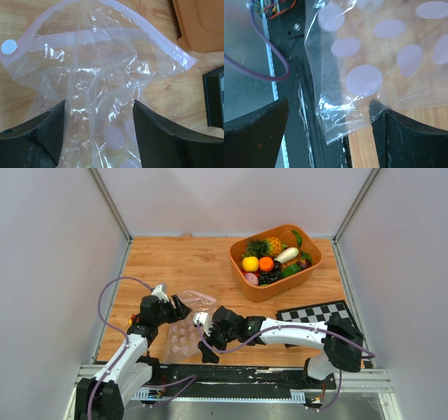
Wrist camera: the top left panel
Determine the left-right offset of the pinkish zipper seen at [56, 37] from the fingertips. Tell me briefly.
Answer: Something like 2 in to the left.
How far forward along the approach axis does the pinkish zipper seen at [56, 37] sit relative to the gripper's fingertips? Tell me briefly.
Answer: I'd say 4 in.
